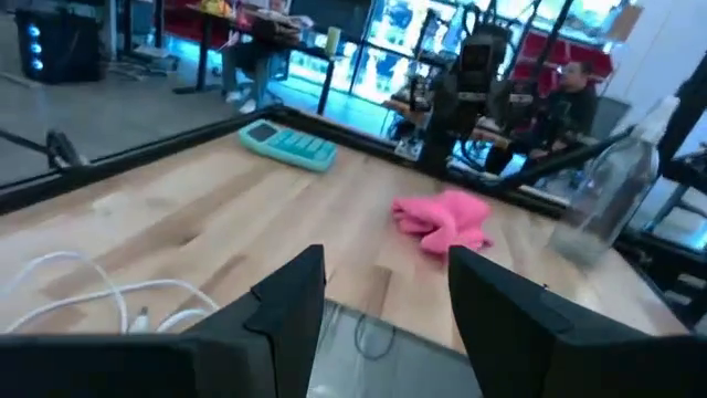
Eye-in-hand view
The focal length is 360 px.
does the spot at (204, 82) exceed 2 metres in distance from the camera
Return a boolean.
true
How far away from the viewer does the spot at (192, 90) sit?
3.816 metres
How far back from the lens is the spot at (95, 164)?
0.396 metres
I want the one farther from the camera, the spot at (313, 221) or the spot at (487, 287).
the spot at (313, 221)
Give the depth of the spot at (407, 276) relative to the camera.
0.394 metres
